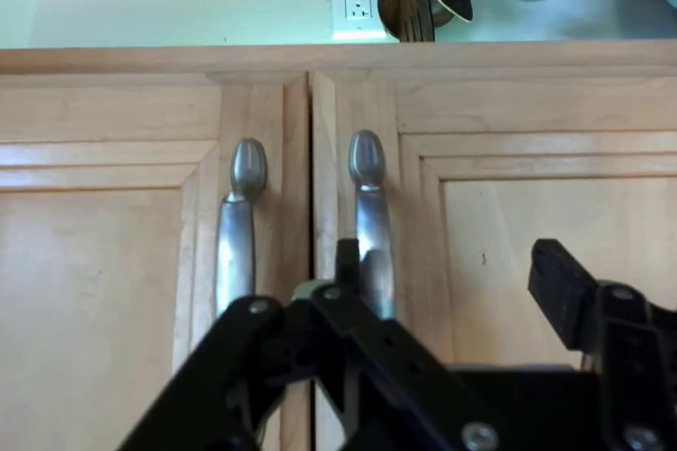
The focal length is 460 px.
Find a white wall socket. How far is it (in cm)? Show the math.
Location: (365, 19)
Edge pixels: (333, 20), (380, 20)
Size in pixels = 380 − 333 = 47 px
True size ≈ 6.2 cm
Depth = focal length × true size ÷ size in pixels = 460 × 6.2 ÷ 47 = 60.7 cm
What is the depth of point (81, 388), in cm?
19.0
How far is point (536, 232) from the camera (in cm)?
20.9
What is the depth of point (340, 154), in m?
0.20
